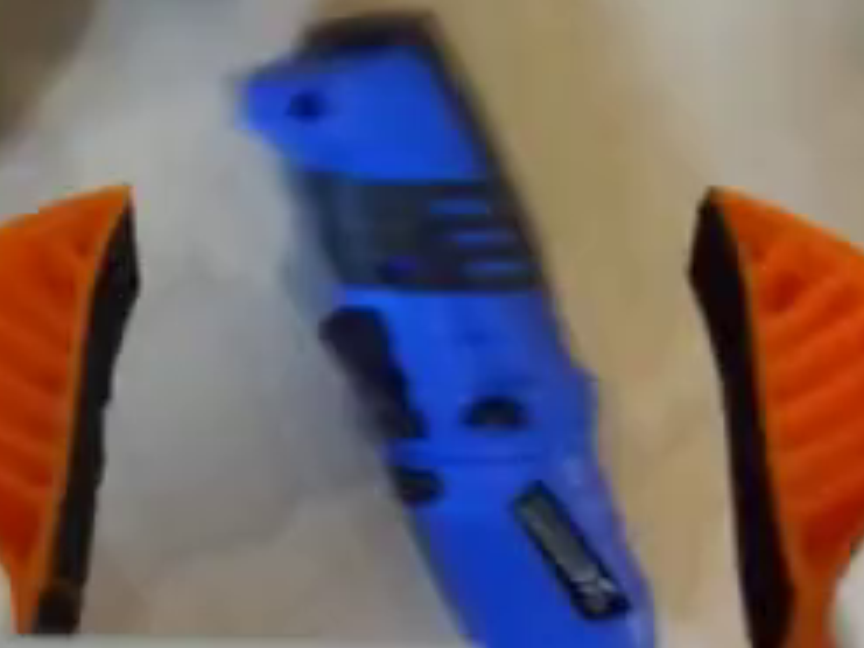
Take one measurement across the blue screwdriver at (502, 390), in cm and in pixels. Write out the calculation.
Actual span ≈ 4.6 cm
Opposite edges: (385, 438), (573, 362)
Span in pixels = √((573 - 385)² + (438 - 362)²) = 203 px
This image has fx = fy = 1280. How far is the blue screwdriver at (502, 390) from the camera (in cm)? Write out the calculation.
Depth = focal length × actual span / span in pixels = 1280 × 4.6 / 203 = 29.0 cm
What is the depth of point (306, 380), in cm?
30.4
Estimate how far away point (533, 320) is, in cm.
28.5
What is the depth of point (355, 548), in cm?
32.2
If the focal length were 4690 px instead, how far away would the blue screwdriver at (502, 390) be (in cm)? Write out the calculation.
Depth = focal length × actual span / span in pixels = 4690 × 4.6 / 203 = 106.3 cm
